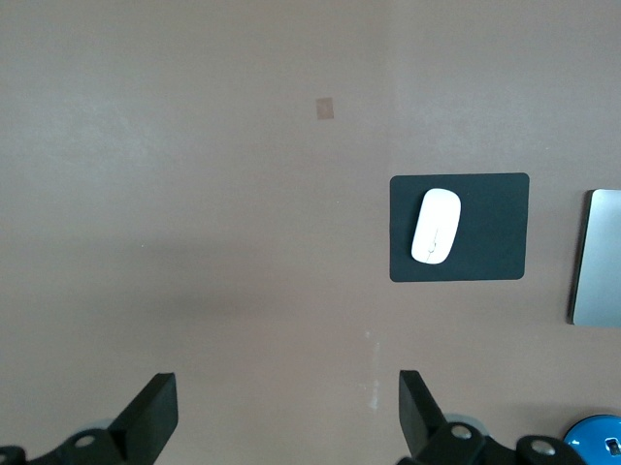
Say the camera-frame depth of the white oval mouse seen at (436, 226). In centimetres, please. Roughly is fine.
56 cm
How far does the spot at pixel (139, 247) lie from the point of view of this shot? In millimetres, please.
583 mm
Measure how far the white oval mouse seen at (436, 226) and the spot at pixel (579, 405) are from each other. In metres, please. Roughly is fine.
0.39 m
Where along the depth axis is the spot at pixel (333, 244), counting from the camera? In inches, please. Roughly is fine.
23 in
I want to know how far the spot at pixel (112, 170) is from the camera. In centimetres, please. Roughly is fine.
57 cm
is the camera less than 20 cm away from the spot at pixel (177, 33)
no
